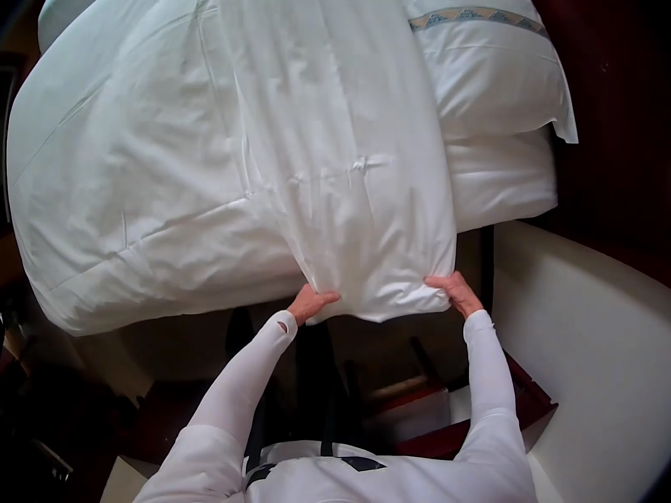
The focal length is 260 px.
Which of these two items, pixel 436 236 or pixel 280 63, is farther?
pixel 436 236

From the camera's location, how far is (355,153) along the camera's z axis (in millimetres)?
434

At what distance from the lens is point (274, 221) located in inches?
18.46

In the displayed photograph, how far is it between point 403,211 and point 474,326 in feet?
0.860

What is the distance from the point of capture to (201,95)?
0.368 m

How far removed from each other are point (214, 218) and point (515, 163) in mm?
692

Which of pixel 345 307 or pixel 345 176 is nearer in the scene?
pixel 345 176

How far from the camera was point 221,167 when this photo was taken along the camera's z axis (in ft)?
1.384

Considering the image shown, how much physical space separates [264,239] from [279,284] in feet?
0.721

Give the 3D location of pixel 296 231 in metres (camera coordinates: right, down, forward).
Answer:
(-0.072, -0.038, 0.479)

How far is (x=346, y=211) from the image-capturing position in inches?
18.37

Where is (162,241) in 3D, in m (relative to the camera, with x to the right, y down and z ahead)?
(-0.348, -0.021, 0.437)

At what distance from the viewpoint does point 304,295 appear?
523 millimetres

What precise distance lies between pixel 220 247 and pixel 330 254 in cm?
22.0

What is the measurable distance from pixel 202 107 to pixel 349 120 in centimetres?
27.5

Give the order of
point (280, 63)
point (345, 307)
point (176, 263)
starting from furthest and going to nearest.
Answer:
1. point (345, 307)
2. point (176, 263)
3. point (280, 63)

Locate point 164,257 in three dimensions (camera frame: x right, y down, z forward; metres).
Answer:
(-0.357, 0.013, 0.455)

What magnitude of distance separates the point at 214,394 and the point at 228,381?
0.099 ft

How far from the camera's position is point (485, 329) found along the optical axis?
41.0 cm

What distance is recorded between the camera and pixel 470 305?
1.520ft

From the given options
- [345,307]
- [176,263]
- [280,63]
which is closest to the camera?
[280,63]

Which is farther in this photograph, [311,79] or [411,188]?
[411,188]

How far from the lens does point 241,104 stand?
401 mm
